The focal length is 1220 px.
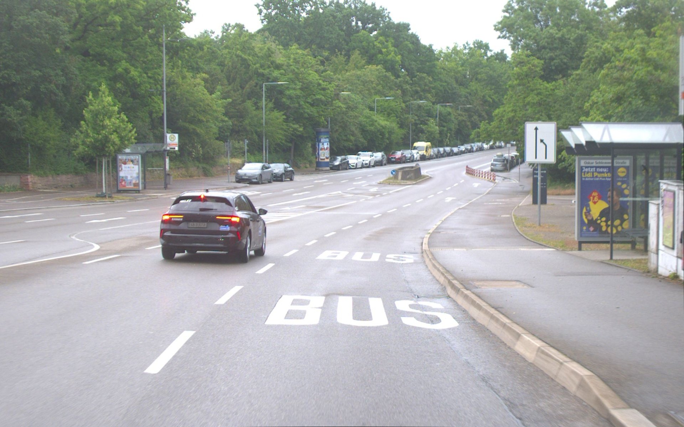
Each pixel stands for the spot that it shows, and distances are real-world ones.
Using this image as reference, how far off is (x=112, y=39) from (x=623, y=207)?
2113 inches

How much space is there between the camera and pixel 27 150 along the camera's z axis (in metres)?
69.9

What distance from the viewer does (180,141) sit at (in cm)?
7718

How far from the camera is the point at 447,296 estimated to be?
18.5m

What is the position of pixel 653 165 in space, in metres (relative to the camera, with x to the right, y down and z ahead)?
(6.32, -0.87, 24.58)

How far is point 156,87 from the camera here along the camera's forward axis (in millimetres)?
77084

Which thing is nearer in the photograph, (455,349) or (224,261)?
(455,349)

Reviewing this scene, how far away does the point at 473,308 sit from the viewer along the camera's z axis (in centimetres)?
1594

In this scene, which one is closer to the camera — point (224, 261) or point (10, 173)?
point (224, 261)

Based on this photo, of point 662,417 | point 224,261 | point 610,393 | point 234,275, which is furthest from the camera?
point 224,261

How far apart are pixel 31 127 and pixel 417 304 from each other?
5603 centimetres

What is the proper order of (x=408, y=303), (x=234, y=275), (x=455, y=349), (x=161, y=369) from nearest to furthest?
(x=161, y=369) → (x=455, y=349) → (x=408, y=303) → (x=234, y=275)

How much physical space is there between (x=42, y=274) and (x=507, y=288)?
723 centimetres

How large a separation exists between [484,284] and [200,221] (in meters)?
7.01

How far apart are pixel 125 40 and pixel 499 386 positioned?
70592 mm

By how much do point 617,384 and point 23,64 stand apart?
213 feet

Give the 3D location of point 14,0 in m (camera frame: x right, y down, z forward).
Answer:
(-18.70, -11.96, 70.19)

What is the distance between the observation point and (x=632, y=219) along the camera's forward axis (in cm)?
2915

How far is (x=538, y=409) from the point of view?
8.52 metres

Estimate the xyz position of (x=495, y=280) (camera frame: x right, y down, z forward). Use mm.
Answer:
(2423, 1107, 19011)

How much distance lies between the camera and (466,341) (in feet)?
41.2

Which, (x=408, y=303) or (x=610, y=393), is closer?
(x=610, y=393)

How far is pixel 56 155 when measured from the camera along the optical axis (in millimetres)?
71506
